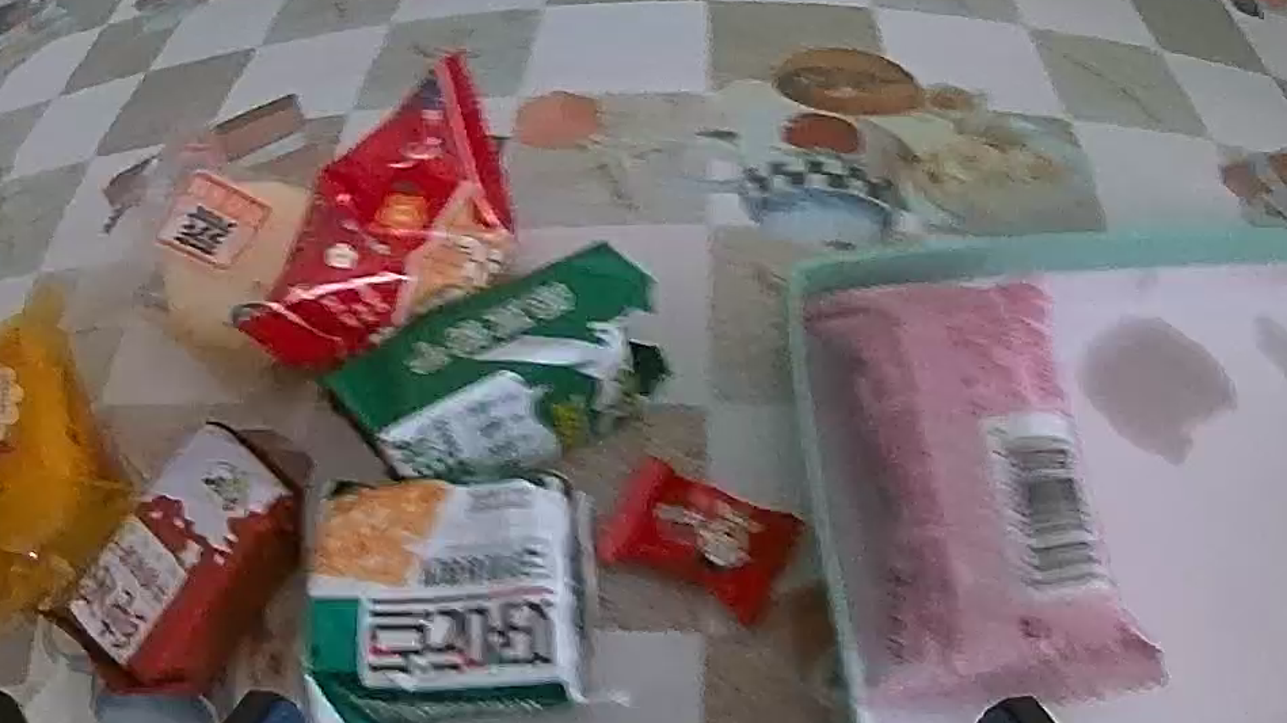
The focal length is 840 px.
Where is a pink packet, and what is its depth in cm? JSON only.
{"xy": [975, 509], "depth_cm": 15.9}
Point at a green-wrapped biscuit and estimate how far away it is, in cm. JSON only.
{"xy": [501, 380], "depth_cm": 17.9}
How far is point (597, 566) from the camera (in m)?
0.202
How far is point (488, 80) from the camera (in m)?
0.285
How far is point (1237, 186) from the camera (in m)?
0.242
